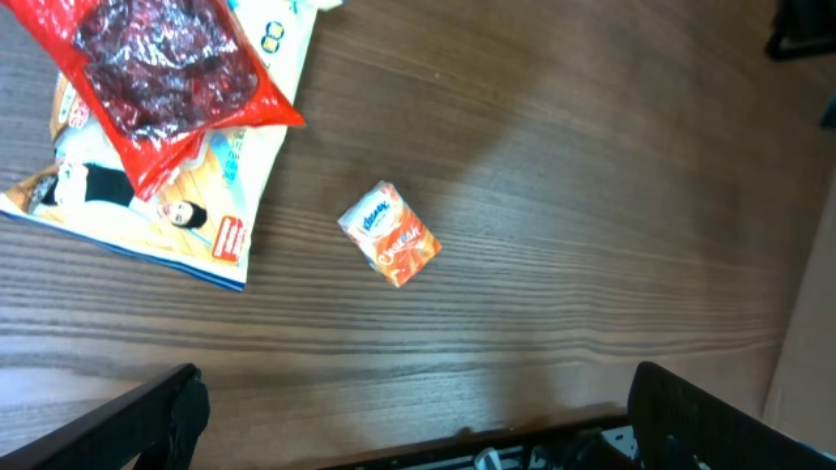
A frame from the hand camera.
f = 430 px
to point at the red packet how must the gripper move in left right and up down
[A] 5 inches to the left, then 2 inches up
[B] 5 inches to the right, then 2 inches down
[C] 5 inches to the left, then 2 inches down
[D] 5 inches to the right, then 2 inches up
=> A
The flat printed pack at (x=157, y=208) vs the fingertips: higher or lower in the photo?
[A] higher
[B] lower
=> A
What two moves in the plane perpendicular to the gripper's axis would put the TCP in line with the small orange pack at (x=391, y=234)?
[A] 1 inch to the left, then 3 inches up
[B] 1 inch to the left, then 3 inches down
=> B
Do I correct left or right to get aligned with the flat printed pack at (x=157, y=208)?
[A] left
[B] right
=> A
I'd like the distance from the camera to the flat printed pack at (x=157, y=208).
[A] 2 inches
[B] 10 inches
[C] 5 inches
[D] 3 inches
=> B
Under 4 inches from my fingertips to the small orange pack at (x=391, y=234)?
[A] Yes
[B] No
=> B
